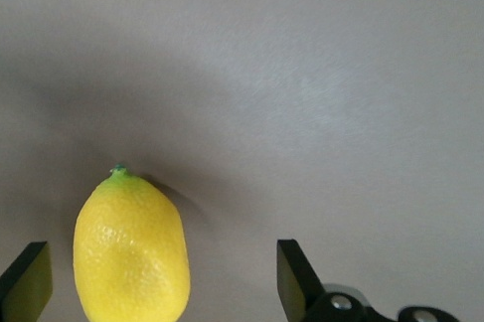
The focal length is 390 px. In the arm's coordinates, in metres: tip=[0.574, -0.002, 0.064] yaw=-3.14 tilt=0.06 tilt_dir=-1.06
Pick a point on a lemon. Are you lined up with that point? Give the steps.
Lemon: pixel (130, 258)
Going straight down, the gripper lands at: (171, 214)
Error right in the image ≈ -0.018 m
Error up in the image ≈ -0.014 m
Image right, in the arm's axes = (cos(yaw), sin(yaw)) = (cos(-3.14), sin(-3.14)) = (-1.000, -0.002)
Image up, in the arm's axes = (-sin(yaw), cos(yaw)) = (0.002, -1.000)
Move = error right · image right + error up · image up = -0.018 · (-1.000, -0.002) + (-0.014) · (0.002, -1.000) = (0.018, 0.014) m
Target = tip + move = (0.574, -0.002) + (0.018, 0.014) = (0.592, 0.012) m
Length of the move = √(0.018² + 0.014²) = 0.023 m
Lined up (within 0.02 m)? 0.023 ≥ 0.02, so no
